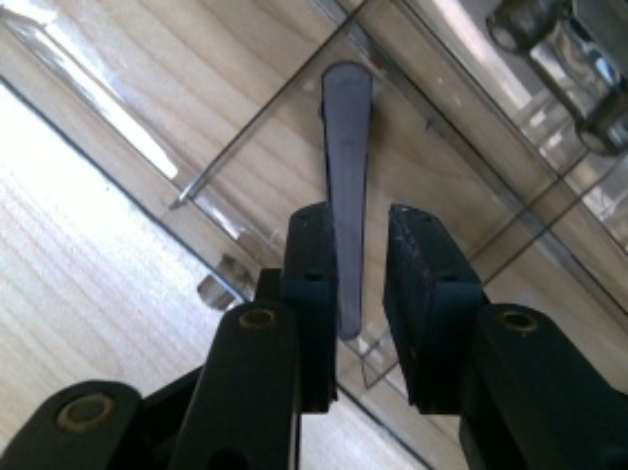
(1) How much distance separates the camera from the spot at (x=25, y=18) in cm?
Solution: 12.8
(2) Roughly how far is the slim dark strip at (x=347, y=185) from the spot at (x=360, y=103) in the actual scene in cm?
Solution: 2.2
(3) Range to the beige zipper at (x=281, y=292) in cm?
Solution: No beige zipper in this image.
